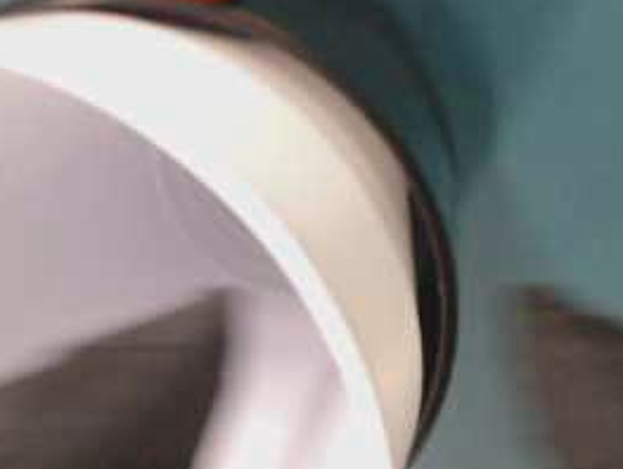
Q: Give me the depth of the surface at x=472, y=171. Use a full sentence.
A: Looking through the camera, the surface at x=472, y=171 is about 22.1 cm away.
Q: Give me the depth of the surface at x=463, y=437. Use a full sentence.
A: Looking through the camera, the surface at x=463, y=437 is about 23.6 cm away.
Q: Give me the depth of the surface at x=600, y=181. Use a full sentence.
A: Looking through the camera, the surface at x=600, y=181 is about 21.9 cm away.
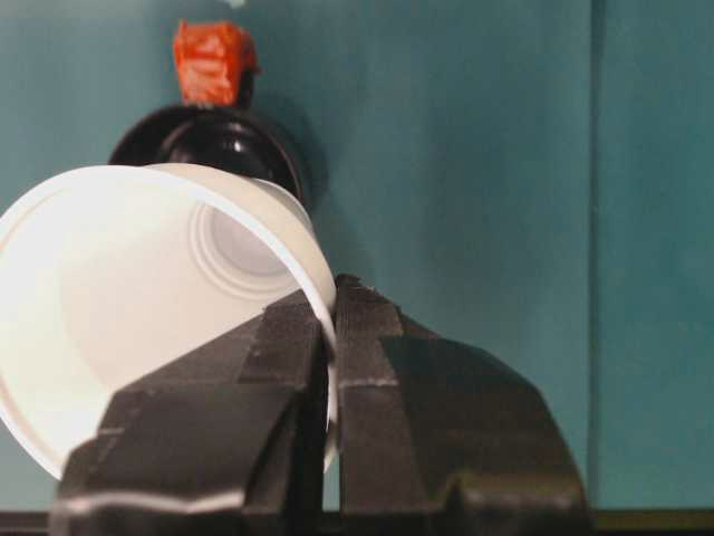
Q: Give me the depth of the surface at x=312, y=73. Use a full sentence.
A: Looking through the camera, the surface at x=312, y=73 is about 29.3 cm away.
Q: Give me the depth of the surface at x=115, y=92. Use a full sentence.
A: Looking through the camera, the surface at x=115, y=92 is about 29.6 cm away.
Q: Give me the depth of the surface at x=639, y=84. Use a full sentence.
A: Looking through the camera, the surface at x=639, y=84 is about 29.3 cm away.
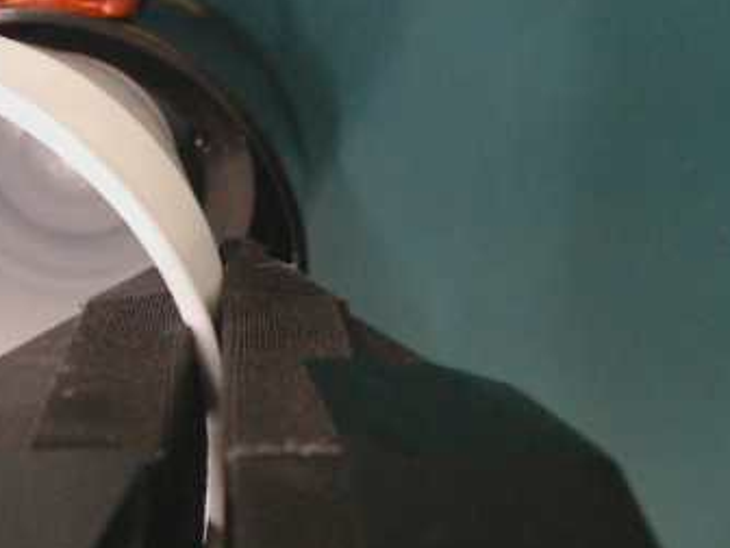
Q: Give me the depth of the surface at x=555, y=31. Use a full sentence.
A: Looking through the camera, the surface at x=555, y=31 is about 23.4 cm away.
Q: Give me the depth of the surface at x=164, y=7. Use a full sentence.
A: Looking through the camera, the surface at x=164, y=7 is about 22.6 cm away.
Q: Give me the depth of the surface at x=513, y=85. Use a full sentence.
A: Looking through the camera, the surface at x=513, y=85 is about 23.7 cm away.
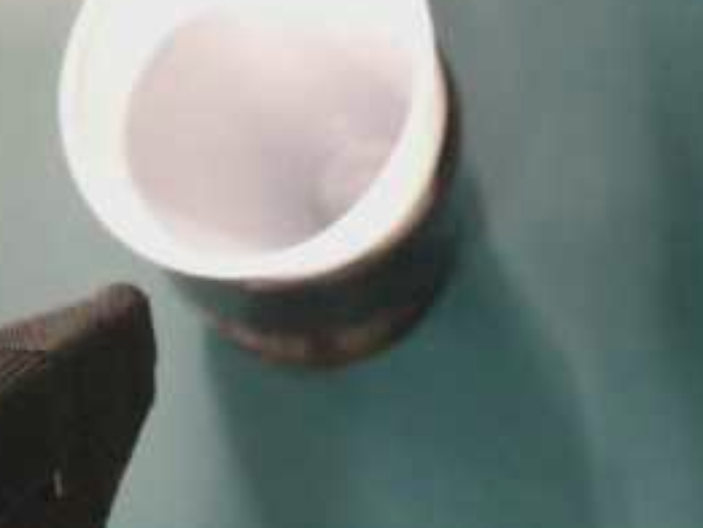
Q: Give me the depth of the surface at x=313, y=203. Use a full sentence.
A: Looking through the camera, the surface at x=313, y=203 is about 39.6 cm away.
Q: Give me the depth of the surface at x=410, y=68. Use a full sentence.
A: Looking through the camera, the surface at x=410, y=68 is about 34.1 cm away.
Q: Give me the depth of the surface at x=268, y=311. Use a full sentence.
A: Looking through the camera, the surface at x=268, y=311 is about 36.0 cm away.
